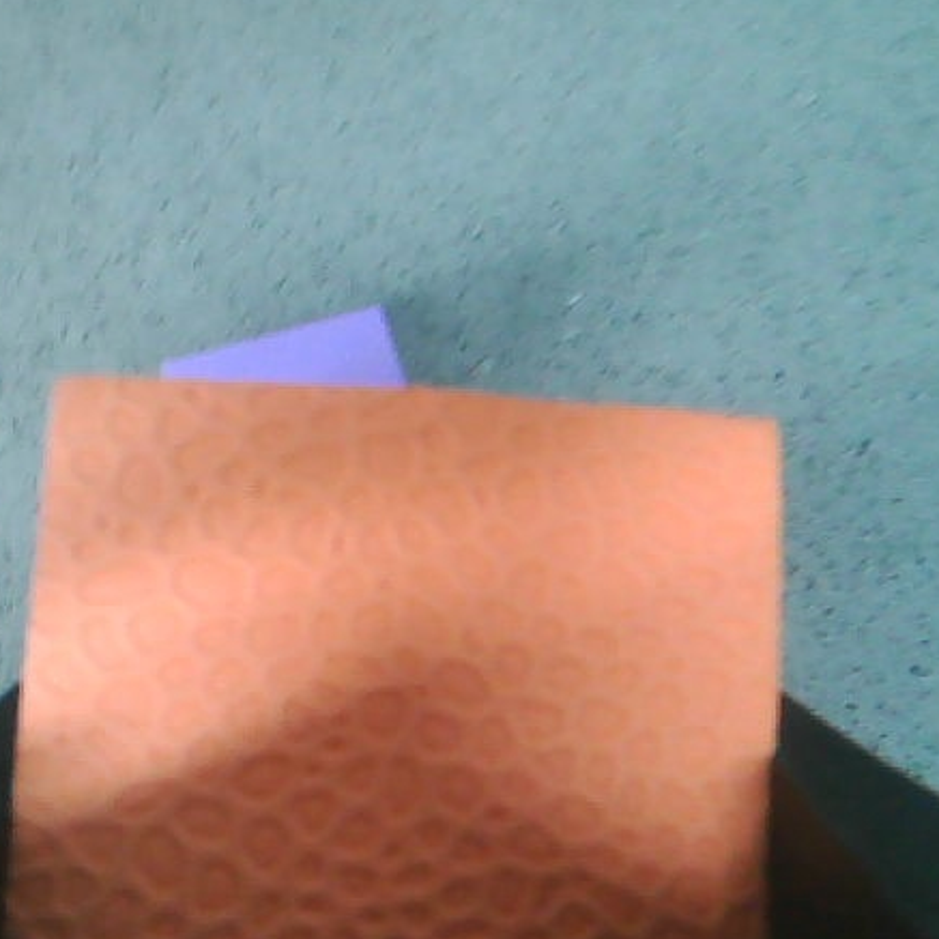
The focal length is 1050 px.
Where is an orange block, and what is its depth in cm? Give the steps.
Pixel: (402, 695)
Edge pixels: (22, 696), (774, 722)
Size in pixels = sqrt((774 - 22)^2 + (722 - 696)^2) = 752 px
Actual size ≈ 6.1 cm
Depth = focal length * actual size / size in pixels = 1050 * 6.1 / 752 = 8.5 cm
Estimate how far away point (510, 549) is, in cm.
8.7
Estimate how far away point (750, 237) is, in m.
0.336
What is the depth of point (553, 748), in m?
0.085
